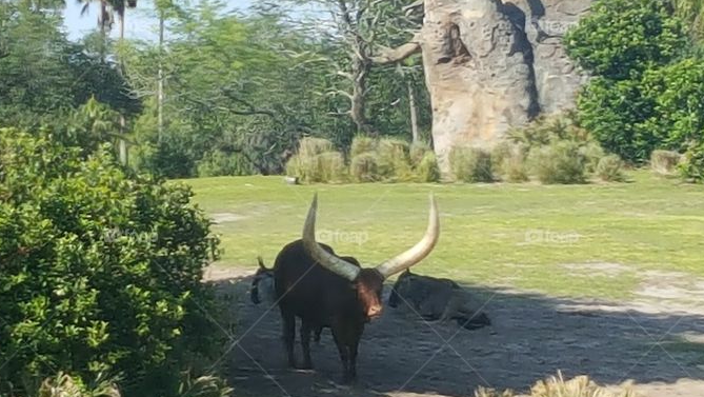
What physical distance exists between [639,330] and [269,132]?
4208 cm

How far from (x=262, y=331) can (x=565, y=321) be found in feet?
13.5

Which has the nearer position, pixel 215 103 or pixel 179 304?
pixel 179 304

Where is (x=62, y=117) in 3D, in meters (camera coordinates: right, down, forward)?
(-10.02, -2.81, 47.93)

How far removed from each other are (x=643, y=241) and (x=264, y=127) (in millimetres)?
34909

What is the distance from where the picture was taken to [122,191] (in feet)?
38.5

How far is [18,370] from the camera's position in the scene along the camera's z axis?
10.6m

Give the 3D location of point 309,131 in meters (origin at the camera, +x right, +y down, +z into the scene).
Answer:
(-1.77, -2.83, 58.37)

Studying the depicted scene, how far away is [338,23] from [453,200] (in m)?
26.5

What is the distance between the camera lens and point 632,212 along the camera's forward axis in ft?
98.9

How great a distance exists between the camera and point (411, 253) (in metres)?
12.9

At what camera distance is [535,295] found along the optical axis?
19.3m

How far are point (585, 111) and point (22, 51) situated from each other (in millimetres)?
23012

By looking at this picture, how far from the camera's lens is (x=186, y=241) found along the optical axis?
1208 centimetres

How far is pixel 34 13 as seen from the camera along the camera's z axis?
57.6 m

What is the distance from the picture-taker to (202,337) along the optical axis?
464 inches

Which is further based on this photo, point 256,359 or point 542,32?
point 542,32

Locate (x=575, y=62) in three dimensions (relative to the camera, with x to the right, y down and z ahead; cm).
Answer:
(732, -445, 4579)

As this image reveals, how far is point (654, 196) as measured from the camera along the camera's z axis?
110ft

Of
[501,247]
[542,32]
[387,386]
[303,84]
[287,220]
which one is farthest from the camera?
[303,84]

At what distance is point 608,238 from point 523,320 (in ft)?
28.3

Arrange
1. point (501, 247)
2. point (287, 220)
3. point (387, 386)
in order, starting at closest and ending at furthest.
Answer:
point (387, 386)
point (501, 247)
point (287, 220)

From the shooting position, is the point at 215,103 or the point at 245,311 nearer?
the point at 245,311
